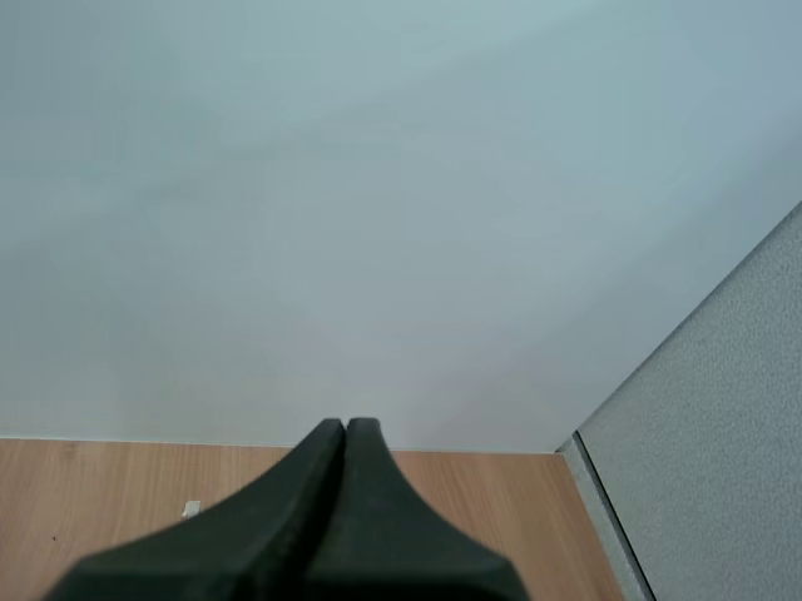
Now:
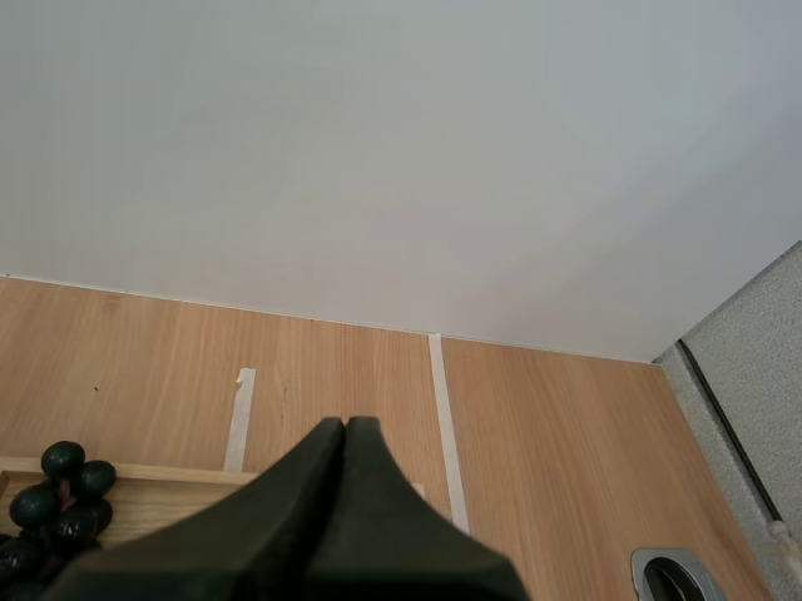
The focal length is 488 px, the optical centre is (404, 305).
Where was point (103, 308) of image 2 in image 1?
[61, 457]
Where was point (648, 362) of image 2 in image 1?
[552, 452]
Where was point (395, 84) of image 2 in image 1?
[298, 289]
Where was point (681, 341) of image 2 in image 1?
[577, 432]
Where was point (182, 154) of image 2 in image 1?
[130, 342]
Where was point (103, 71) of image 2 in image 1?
[64, 296]
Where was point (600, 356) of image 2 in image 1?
[509, 451]
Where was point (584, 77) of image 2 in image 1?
[444, 274]
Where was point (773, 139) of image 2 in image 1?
[601, 299]
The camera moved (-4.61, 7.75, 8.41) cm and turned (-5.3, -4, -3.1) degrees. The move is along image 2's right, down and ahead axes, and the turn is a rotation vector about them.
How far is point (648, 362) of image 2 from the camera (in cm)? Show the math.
Same point in image 1: (552, 452)
Lens distortion: small
Corrected for the turn = (552, 452) rotated by (5.3, 4, 3.1) degrees = (579, 415)
Disparity in x = 579 - 648 = -69 px
Pixels from centre = 579 - 404 = 175 px
Depth = (focal length * move right - pixels from centre * move ahead) / disparity = (488 * (-4.61) - 175 * 8.41) / (-69) = (-2249.68 - 1471.75) / (-69) = -3721.43 / (-69) = 53.9 cm
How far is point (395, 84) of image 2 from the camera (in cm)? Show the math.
Same point in image 1: (298, 289)
Lens distortion: small
Corrected for the turn = (298, 289) rotated by (5.3, 4, 3.1) degrees = (335, 239)
Disparity in y = 239 - 84 = 155 px
Pixels from centre = 239 - 305 = -66 px
Depth = (focal length * move down - pixels from centre * move ahead) / disparity = (488 * 7.75 - (-66) * 8.41) / 155 = (3782 - (-555.06)) / 155 = 4337.06 / 155 = 28.0 cm
